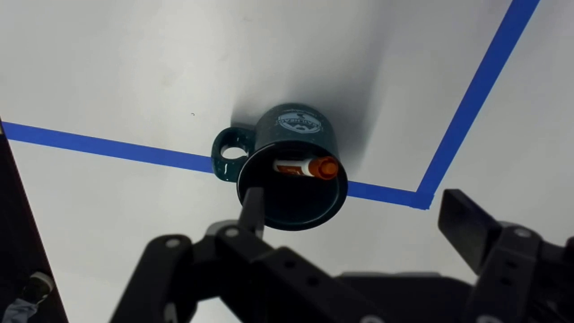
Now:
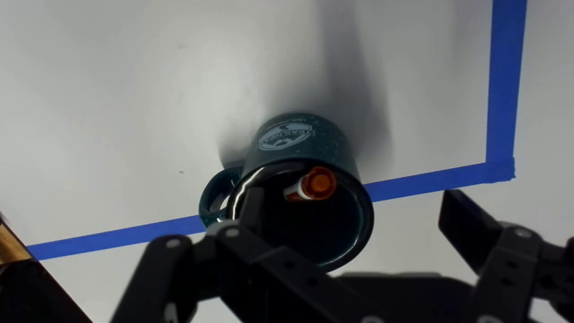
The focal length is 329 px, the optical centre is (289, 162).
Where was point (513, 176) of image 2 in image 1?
[428, 207]
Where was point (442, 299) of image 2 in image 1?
on the gripper
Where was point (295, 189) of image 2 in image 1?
[298, 164]
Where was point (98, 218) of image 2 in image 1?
[93, 124]
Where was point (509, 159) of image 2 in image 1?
[431, 195]
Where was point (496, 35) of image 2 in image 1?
[459, 110]
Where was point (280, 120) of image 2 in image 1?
[297, 108]
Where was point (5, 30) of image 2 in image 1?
out of view
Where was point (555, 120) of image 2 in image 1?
[468, 180]
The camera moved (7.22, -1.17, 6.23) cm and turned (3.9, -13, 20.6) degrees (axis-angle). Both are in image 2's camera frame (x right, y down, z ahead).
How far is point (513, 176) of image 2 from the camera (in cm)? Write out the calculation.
In image 1: (428, 207)
Lens distortion: small
Without the rotation = (428, 207) rotated by (-3.9, 13, -20.6) degrees = (540, 163)
Disparity in x = 540 - 513 = 27 px
Pixels from centre = 540 - 289 = 251 px
Depth = (focal length × move right - pixels from centre × move ahead) / disparity = (329 × 7.22 - 251 × 6.23) / 27 = (2375.38 - 1563.73) / 27 = 811.65 / 27 = 30.1 cm
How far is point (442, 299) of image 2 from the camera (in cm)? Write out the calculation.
In image 1: it moves with the camera, so can't triangulate
Depth ≈ 8.7 cm
